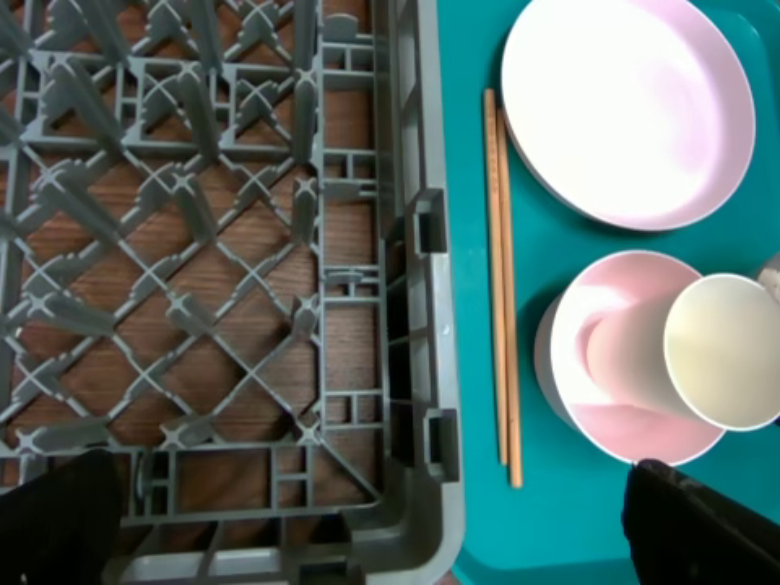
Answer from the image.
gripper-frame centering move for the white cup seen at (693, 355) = 15.4 cm to the right and 6.6 cm down
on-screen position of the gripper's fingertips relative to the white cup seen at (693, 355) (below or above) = below
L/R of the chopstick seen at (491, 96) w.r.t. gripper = right
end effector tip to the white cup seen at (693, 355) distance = 22.0 cm
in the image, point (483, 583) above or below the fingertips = below
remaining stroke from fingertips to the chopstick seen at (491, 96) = 30.2 cm
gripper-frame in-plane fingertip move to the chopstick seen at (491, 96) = 7.7 cm to the right and 3.6 cm up
